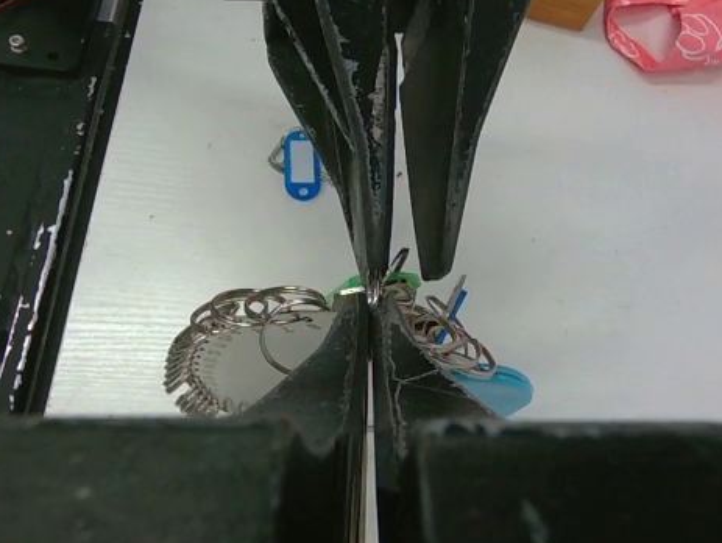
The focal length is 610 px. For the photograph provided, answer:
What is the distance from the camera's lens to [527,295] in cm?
37.1

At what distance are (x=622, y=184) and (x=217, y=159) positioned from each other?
27.5 cm

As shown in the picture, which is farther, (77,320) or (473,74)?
(77,320)

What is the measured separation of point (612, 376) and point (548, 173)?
5.52 inches

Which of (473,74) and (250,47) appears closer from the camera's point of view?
(473,74)

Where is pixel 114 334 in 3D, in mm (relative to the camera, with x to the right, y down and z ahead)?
(-129, 33, 324)

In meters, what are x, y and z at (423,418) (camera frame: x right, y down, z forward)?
(0.008, 0.019, 0.080)

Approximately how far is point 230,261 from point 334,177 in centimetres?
19.1

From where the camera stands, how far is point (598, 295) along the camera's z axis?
1.243 ft

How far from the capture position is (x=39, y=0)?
38.5cm

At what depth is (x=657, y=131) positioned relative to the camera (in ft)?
1.45

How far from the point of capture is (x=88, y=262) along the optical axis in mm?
337

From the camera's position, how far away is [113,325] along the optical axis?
0.33m

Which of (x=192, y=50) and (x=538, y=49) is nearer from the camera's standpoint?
(x=192, y=50)

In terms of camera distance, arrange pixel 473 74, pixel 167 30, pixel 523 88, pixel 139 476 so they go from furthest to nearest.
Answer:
pixel 523 88 → pixel 167 30 → pixel 473 74 → pixel 139 476

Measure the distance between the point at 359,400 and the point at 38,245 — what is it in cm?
30.3

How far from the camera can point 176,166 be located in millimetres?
368

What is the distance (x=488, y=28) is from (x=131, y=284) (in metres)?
0.26

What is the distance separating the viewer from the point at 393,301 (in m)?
0.14

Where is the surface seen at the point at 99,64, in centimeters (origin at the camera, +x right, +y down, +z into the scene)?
(-16.7, -13.2, 38.5)

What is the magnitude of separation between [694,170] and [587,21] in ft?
0.46

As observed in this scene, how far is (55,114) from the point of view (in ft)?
1.20

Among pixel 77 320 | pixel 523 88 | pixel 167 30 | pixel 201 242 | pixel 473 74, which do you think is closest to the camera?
pixel 473 74
